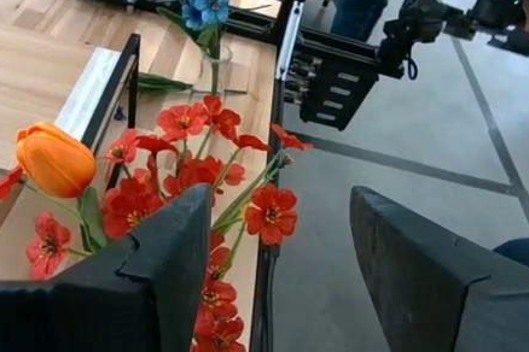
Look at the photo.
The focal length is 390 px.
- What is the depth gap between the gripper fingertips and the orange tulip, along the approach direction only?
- The forward offset of the orange tulip from the gripper's fingertips along the tool axis is 0.09 metres.
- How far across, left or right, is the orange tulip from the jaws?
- The lateral shift required before the jaws line up with the orange tulip is 0.11 metres left.
